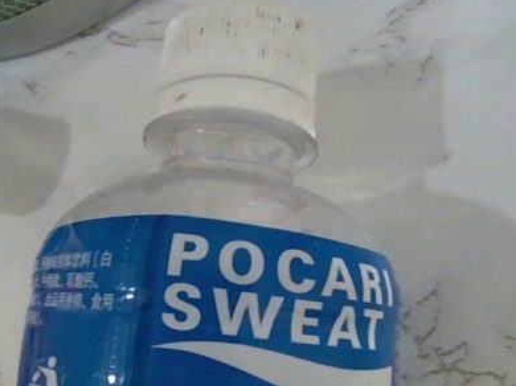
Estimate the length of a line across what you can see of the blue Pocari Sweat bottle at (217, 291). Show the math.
Physical size ≈ 5.6 cm
Endpoints: (31, 280), (398, 303)
Size in pixels = √((398 − 31)² + (303 − 280)²) = 368 px
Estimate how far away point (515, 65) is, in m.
0.11
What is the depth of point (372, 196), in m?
0.12
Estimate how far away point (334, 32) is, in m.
0.13
